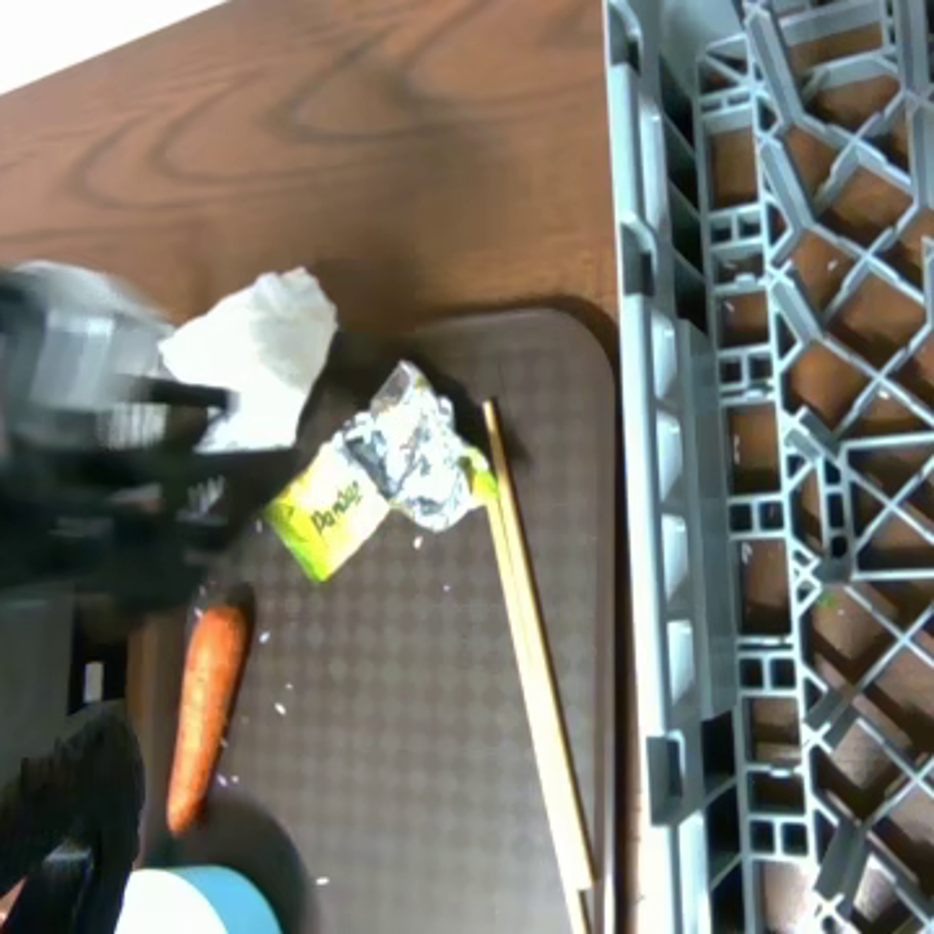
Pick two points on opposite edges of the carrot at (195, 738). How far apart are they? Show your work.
Real size ≈ 13.6 cm
Edges: (173, 831), (227, 606)
Size in the image = √((227 - 173)² + (831 - 606)²) = 231 px
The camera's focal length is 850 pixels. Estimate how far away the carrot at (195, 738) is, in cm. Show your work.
Distance = focal length × real size / size in the image = 850 × 13.6 / 231 = 50.0 cm
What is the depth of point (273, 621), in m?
0.489
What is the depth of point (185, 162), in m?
0.575
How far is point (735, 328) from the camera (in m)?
0.391
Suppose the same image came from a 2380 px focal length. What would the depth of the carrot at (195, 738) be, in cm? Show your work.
Distance = focal length × real size / size in the image = 2380 × 13.6 / 231 = 140.1 cm
